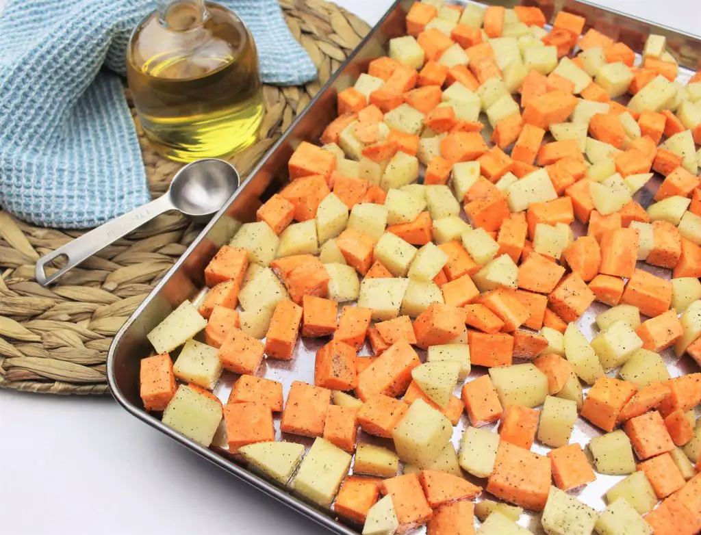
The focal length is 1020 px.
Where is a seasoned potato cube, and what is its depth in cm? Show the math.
Position in the image: (321, 473)
Edge pixels: (310, 500), (333, 445)
Apparent size = √((333 - 310)² + (500 - 445)²) = 60 px
Real size ≈ 2.5 cm
Distance from the camera = focal length × real size / apparent size = 1020 × 2.5 / 60 = 42.5 cm
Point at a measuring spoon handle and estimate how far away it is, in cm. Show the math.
Position in the image: (100, 237)
Edge pixels: (34, 275), (169, 198)
Apparent size = √((169 - 34)² + (275 - 198)²) = 155 px
Real size ≈ 7.4 cm
Distance from the camera = focal length × real size / apparent size = 1020 × 7.4 / 155 = 48.7 cm
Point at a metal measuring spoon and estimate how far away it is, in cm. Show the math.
Position in the image: (180, 196)
Edge pixels: (34, 273), (235, 171)
Apparent size = √((235 - 34)² + (273 - 171)²) = 225 px
Real size ≈ 11.4 cm
Distance from the camera = focal length × real size / apparent size = 1020 × 11.4 / 225 = 51.7 cm
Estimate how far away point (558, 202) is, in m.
0.511
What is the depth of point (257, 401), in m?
0.442
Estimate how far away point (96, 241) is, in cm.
48.6
